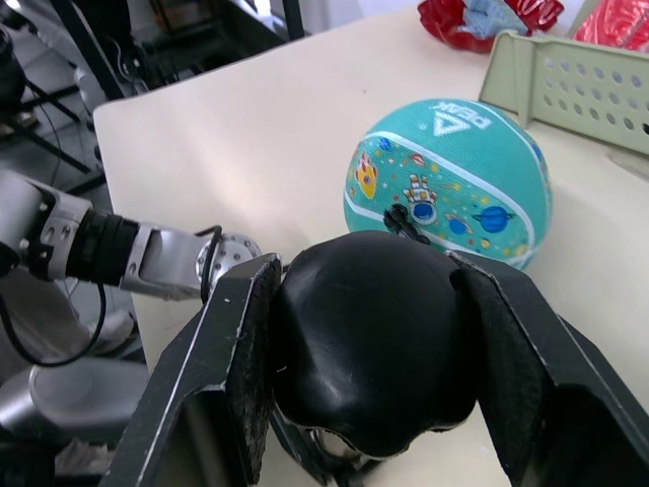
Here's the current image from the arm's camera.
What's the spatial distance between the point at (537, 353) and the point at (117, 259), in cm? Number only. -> 31.3
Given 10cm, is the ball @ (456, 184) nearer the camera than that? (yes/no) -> no
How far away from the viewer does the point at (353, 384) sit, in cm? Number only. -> 6.9
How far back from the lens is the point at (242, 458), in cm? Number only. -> 6.4
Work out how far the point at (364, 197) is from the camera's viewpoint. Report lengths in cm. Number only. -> 31.9
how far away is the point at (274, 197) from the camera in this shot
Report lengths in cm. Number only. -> 50.7
